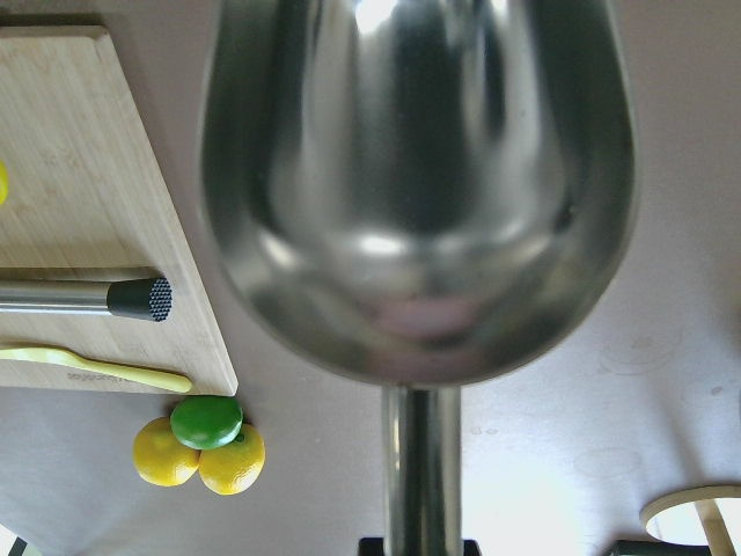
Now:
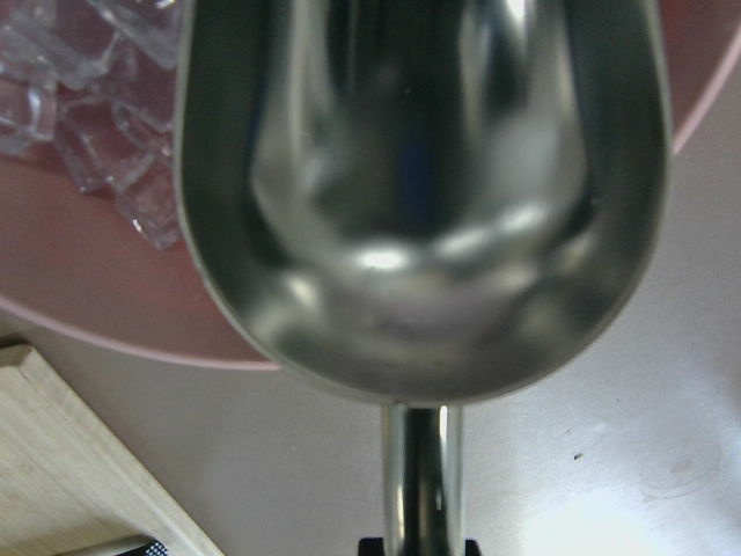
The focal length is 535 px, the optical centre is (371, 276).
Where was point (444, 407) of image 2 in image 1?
moved
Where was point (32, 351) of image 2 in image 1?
[108, 35]
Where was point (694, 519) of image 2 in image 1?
[635, 405]
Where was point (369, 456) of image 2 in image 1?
hidden
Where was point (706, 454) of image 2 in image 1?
[668, 336]
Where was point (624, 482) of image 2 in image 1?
[587, 345]
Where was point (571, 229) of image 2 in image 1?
moved
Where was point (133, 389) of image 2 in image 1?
[185, 110]
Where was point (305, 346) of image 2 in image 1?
moved
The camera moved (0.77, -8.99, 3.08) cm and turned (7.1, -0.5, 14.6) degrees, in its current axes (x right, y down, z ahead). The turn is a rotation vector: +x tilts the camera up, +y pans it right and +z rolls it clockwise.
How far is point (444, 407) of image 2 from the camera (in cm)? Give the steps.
Match in image 1: it moved, so can't triangulate
Depth by eye: about 11.0 cm
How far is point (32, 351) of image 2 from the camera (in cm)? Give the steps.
Match in image 1: (108, 35)
Lens distortion: small
Corrected for the turn = (108, 35) rotated by (-7.1, 0.5, -14.6) degrees = (82, 180)
Parallax in y = 180 - 351 = -171 px
Pixels from centre = 180 - 276 = -96 px
Depth = (focal length * move down - pixels from centre * move ahead) / parallax = (535 * (-8.99) - (-96) * 3.08) / (-171) = (-4809.65 - (-295.68)) / (-171) = -4513.97 / (-171) = 26.4 cm
